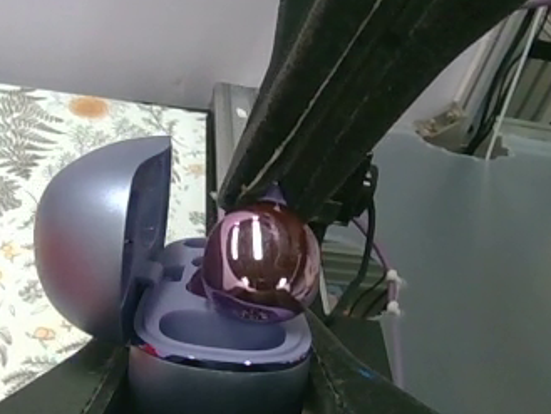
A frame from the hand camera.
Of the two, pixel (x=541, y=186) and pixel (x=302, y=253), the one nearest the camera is pixel (x=302, y=253).
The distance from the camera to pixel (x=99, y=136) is 25.1 inches.
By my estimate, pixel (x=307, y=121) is 3.8 inches from the camera.
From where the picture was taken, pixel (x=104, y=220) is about 3.4 inches away.
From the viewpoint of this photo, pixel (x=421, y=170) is 28.7 inches away.
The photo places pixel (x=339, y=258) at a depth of 22.5 inches.
